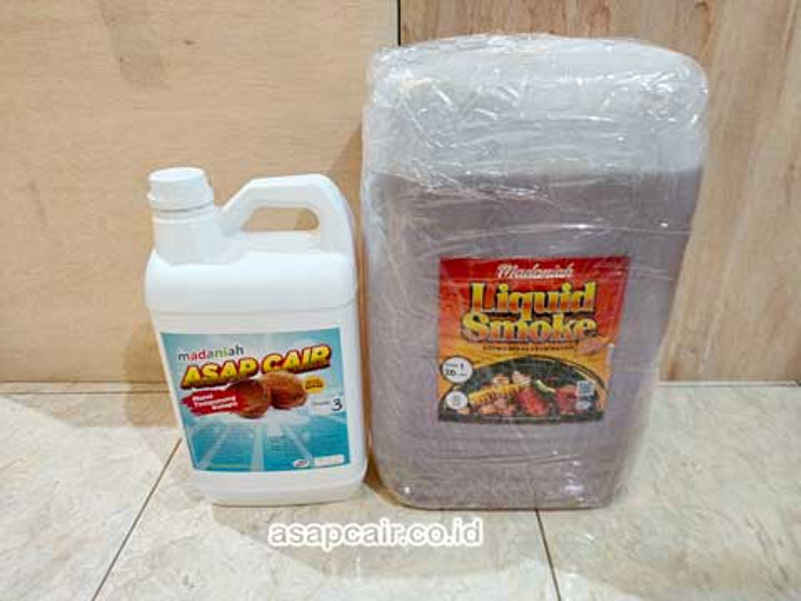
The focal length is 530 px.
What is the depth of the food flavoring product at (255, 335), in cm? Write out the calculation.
Opposite edges: (252, 179), (272, 506)
Physical span ≈ 33.4 cm
Span in the image = √((272 - 252)² + (506 - 179)²) = 328 px
Distance = focal length × physical span / span in the image = 530 × 33.4 / 328 = 54.0 cm
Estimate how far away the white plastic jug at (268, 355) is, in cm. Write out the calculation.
Opposite edges: (255, 178), (272, 505)
Physical span ≈ 33.3 cm
Span in the image = √((272 - 255)² + (505 - 178)²) = 327 px
Distance = focal length × physical span / span in the image = 530 × 33.3 / 327 = 54.0 cm
